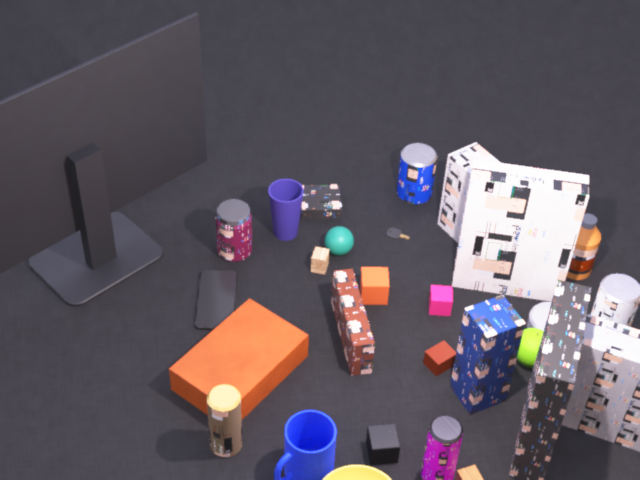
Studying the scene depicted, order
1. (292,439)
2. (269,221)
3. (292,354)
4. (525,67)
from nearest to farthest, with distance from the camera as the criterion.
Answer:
(292,439), (292,354), (269,221), (525,67)

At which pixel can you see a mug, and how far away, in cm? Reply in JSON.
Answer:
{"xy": [308, 437], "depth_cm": 172.9}

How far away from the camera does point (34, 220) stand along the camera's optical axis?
187.0 centimetres

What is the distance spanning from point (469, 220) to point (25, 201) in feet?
2.576

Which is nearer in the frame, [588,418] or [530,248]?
[588,418]

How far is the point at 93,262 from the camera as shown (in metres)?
2.003

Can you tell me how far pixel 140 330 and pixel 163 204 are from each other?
34.0 cm

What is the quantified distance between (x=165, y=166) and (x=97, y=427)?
1.759 feet

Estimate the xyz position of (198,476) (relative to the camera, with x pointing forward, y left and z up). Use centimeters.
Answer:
(171.0, 19.7, -38.4)

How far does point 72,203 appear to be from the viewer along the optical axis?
6.282ft

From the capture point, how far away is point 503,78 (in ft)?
8.271

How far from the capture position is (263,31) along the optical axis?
2.631 metres

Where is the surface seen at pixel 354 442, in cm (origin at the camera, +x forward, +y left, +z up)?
(176.7, -5.8, -33.9)

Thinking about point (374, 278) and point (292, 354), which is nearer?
point (292, 354)

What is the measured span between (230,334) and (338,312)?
0.679ft

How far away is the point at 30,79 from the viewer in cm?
245.8

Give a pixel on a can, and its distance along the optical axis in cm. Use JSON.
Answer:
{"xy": [224, 420], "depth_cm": 166.2}

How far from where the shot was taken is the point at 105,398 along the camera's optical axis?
1815mm

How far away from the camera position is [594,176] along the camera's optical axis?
7.463ft
